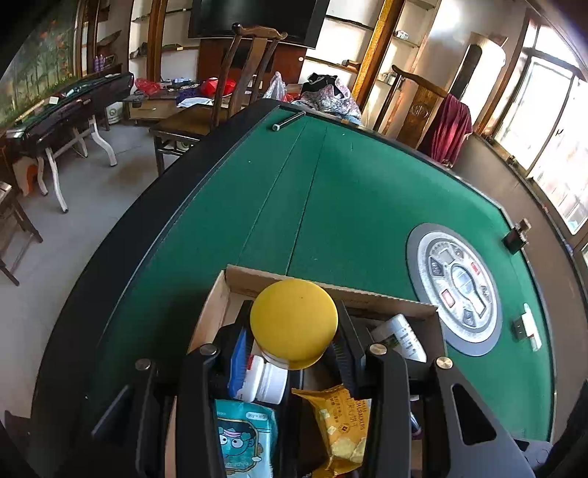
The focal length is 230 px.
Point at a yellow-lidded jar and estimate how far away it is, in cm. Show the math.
Position in the image: (293, 323)
Opposite edges: (255, 298), (328, 347)
Size in the image = sqrt((328 - 255)**2 + (347 - 298)**2) = 88 px
Real size ~ 3.8 cm
Distance from the camera = focal length * real size / size in the image = 230 * 3.8 / 88 = 9.9 cm
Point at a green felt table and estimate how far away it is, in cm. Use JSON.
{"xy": [349, 191], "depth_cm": 33.1}
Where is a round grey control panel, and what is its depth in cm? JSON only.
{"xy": [455, 286], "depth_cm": 25.9}
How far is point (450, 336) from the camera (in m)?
0.209
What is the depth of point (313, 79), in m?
1.482
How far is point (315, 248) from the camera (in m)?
0.247
